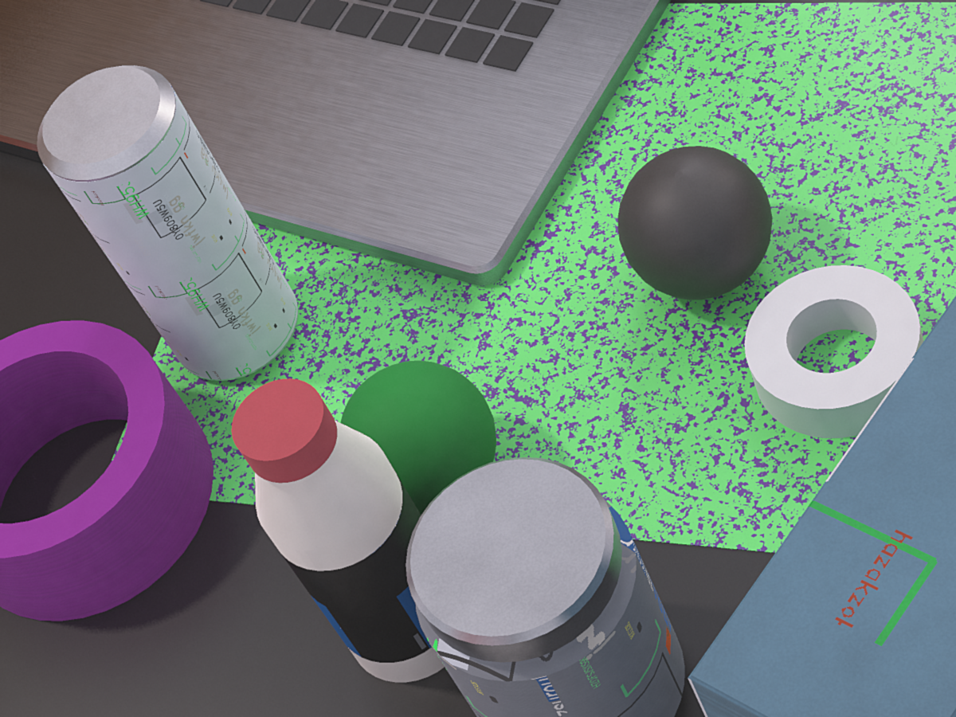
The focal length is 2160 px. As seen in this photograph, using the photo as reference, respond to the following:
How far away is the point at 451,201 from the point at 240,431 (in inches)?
8.75

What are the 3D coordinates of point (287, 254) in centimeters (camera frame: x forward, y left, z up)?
(88.5, 7.8, 4.3)

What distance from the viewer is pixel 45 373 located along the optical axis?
2.742 feet

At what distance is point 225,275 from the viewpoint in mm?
808

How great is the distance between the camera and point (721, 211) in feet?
2.525

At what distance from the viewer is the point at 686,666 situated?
0.727 metres

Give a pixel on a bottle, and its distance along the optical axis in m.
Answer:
(337, 523), 0.677 m

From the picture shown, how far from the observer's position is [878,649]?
18.97 inches

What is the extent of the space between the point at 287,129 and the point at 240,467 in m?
0.160

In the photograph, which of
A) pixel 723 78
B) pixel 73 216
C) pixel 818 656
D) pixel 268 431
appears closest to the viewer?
pixel 818 656

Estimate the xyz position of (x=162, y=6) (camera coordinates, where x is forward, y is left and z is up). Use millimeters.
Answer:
(978, 143, 159)

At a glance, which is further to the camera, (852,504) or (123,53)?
(123,53)

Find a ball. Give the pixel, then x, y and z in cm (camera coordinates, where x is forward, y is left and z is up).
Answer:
(424, 425), at (74.9, 1.9, -2.3)

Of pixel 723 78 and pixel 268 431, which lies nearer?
pixel 268 431

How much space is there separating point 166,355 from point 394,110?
0.457ft

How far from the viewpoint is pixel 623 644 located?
0.661 meters

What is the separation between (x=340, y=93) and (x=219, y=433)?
16.4cm

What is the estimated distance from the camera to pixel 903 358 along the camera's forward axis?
2.457 feet

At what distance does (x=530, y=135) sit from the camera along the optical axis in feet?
2.848
